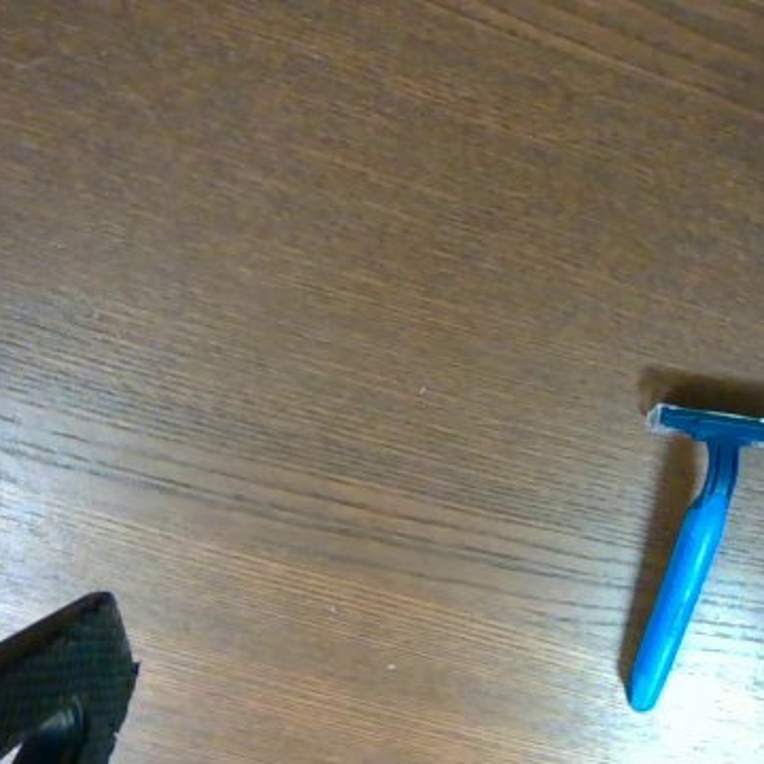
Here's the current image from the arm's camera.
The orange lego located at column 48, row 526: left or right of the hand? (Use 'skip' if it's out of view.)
skip
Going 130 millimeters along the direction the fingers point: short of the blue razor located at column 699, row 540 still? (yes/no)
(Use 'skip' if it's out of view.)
No.
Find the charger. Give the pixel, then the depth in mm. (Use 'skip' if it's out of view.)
skip
